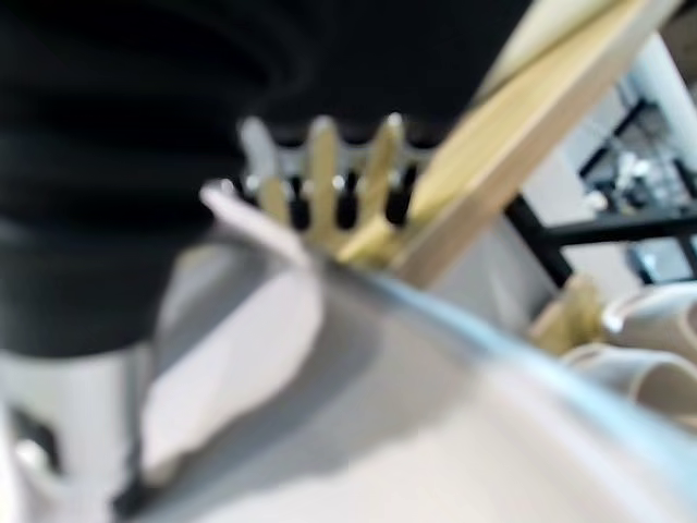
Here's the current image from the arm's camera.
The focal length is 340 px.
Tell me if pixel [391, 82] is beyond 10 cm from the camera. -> no
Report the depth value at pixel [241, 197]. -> approximately 14.2 cm
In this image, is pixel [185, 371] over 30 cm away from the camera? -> no
